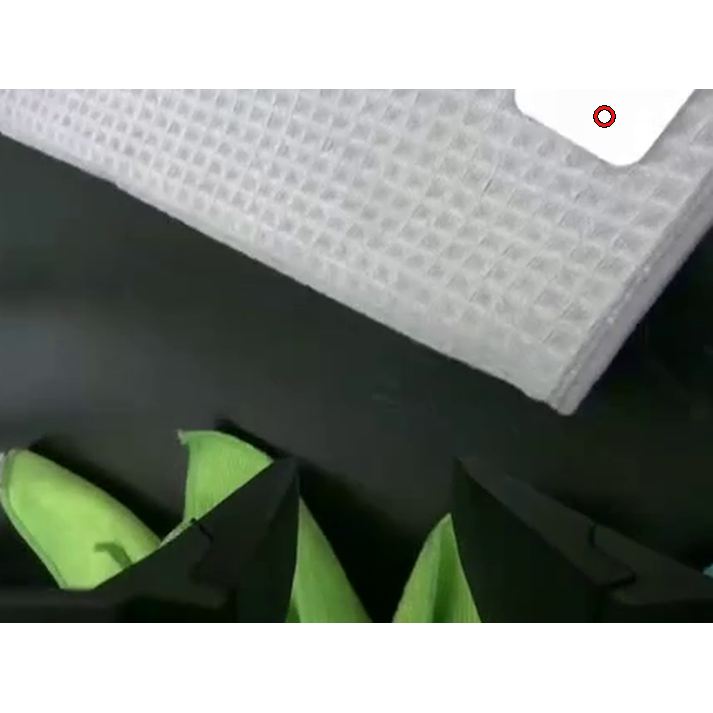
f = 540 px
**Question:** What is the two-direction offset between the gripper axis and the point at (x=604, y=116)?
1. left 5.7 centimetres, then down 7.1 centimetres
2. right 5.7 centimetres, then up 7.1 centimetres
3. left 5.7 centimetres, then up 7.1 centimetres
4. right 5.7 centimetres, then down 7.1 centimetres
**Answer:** 2.

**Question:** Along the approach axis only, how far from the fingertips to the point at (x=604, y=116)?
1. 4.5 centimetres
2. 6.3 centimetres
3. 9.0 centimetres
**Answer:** 1.

